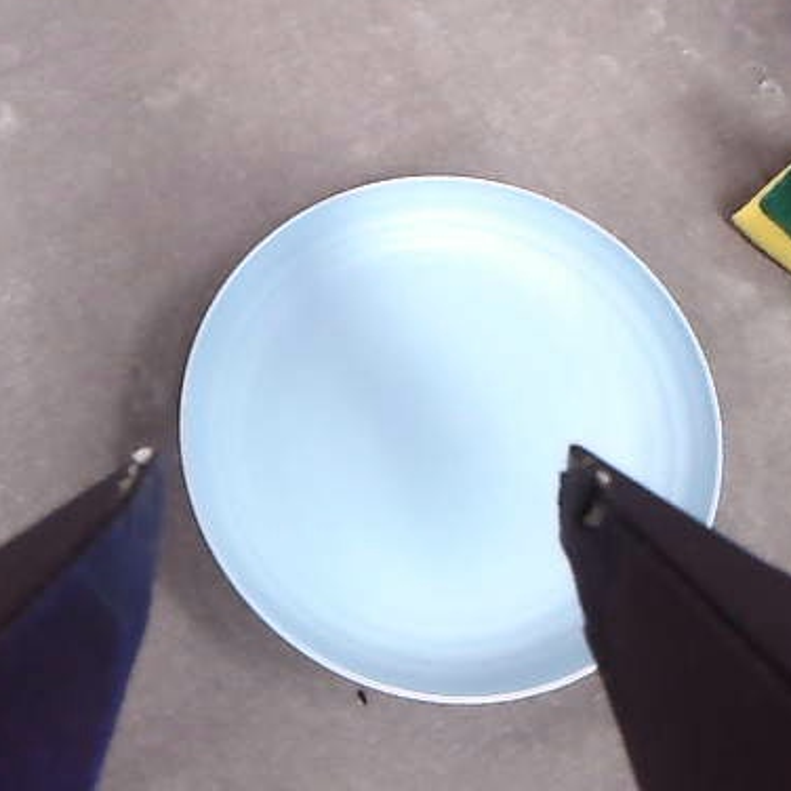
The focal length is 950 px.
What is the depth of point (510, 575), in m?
0.350
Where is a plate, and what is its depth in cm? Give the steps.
Pixel: (400, 364)
Opposite edges: (280, 632), (605, 232)
Apparent size = sqrt((605 - 280)^2 + (632 - 232)^2) = 515 px
True size: about 20.4 cm
Distance from the camera = focal length * true size / apparent size = 950 * 20.4 / 515 = 37.6 cm
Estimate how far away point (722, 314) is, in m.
0.405
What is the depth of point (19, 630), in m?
0.087
